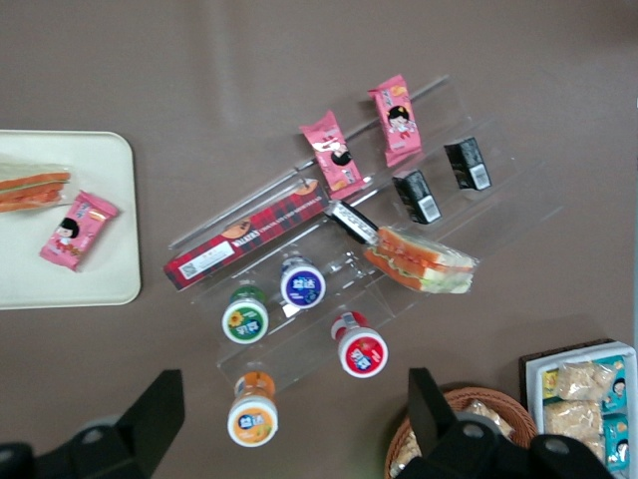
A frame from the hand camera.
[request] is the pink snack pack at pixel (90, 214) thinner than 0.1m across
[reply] yep
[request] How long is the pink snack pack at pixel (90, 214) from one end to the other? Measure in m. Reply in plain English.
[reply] Somewhere around 0.114m.
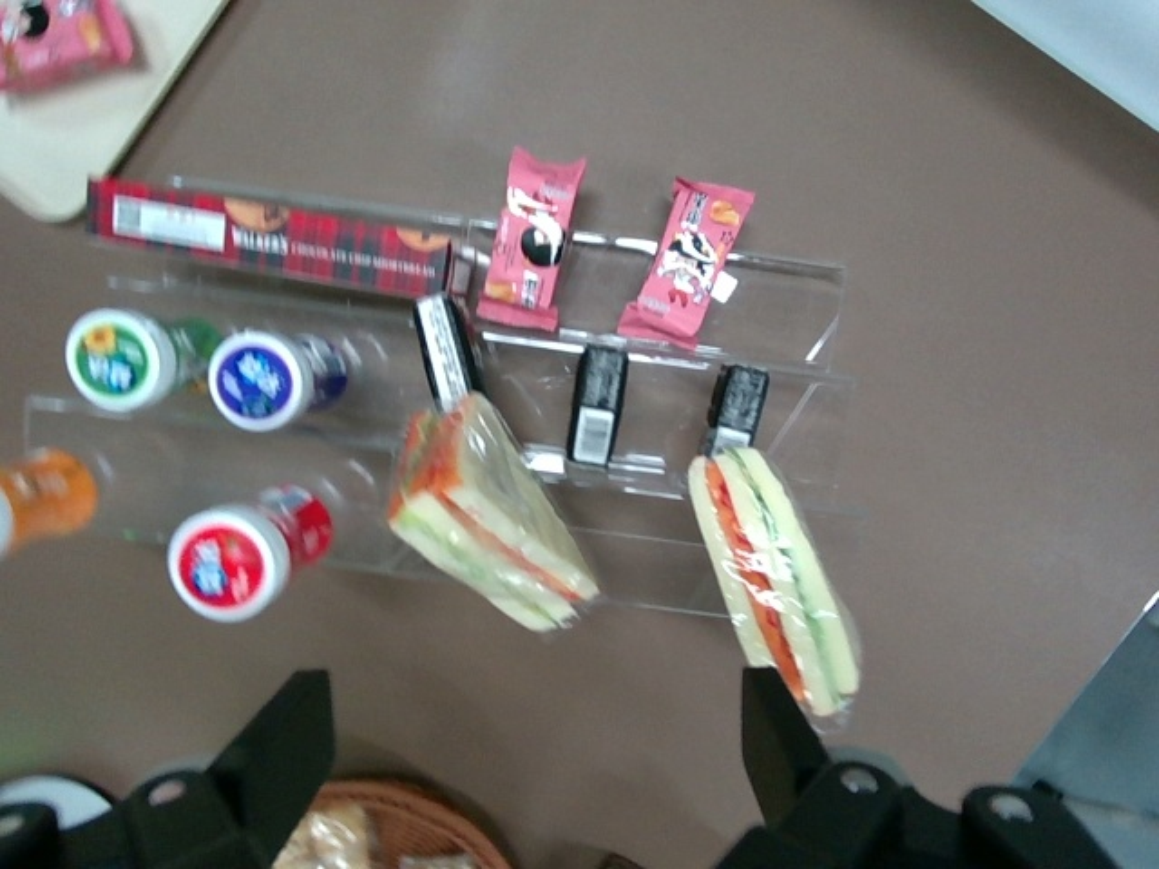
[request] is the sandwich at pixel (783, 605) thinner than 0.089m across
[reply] yep
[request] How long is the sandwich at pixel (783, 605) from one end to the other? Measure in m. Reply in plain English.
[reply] Somewhere around 0.146m.
